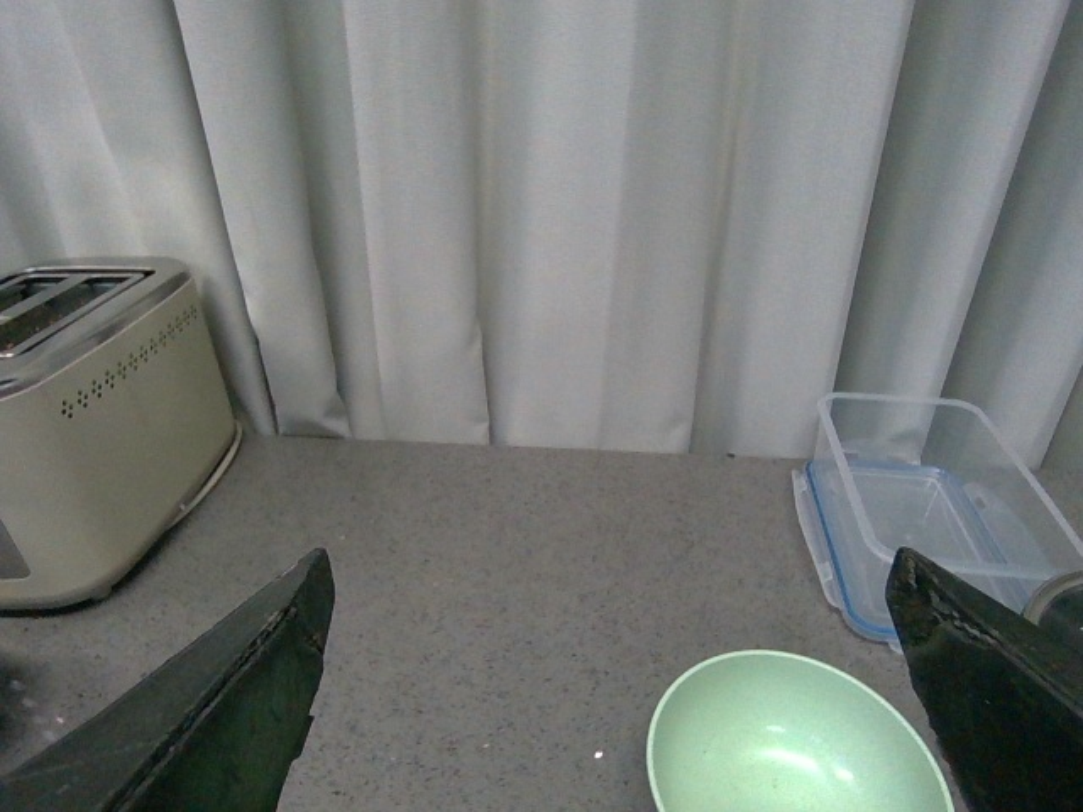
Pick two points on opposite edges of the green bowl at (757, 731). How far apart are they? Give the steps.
Physical span ≈ 12.8 cm
Opposite edges: (650, 731), (914, 731)
Span in the image = 914 - 650 = 264 px
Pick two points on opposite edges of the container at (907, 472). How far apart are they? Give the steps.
Physical span ≈ 16.3 cm
Opposite edges: (806, 537), (1029, 473)
Span in the image = √((1029 - 806)² + (537 - 473)²) = 232 px
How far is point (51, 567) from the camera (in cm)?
44.5
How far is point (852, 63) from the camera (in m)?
0.465
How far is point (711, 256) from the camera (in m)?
0.557
